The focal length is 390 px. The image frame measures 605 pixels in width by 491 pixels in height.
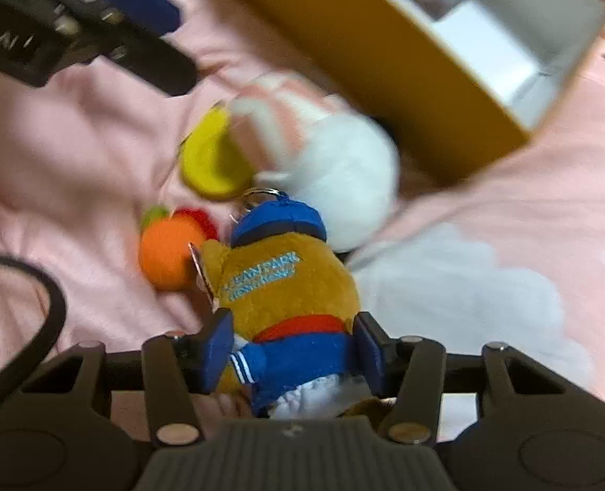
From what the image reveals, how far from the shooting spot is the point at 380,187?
0.718 ft

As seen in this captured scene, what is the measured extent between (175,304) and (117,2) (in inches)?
7.06

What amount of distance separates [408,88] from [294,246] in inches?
5.10

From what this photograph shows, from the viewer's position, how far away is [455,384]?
0.293 ft

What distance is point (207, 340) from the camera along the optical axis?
103 mm

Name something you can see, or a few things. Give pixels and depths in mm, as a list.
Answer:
- brown plush bear [286, 288]: 149 mm
- striped white plush [344, 167]: 205 mm
- orange box [386, 46]: 204 mm

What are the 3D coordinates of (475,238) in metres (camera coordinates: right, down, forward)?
(0.089, -0.003, 0.190)

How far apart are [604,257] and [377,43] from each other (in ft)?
0.572

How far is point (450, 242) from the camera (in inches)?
7.69

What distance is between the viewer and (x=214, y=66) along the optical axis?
0.872 feet

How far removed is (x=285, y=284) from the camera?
15.0 centimetres

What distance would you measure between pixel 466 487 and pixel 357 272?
17.3cm

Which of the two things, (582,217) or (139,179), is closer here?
(582,217)

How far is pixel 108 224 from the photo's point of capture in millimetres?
235

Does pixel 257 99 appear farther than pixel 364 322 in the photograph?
Yes

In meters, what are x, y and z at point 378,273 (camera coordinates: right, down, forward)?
(0.040, 0.015, 0.208)

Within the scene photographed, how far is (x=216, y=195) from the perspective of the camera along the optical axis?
250mm

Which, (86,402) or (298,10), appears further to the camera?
(298,10)
